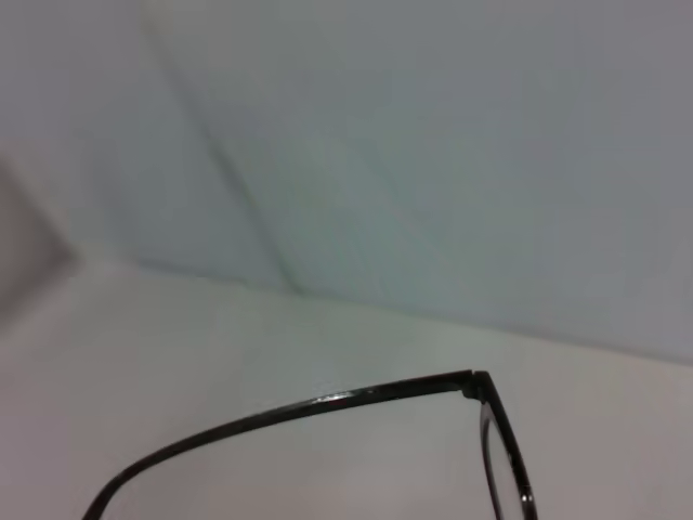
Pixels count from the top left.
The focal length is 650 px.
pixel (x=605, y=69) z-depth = 31.8 cm
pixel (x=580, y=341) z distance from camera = 47.3 cm
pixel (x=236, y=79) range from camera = 45.3 cm
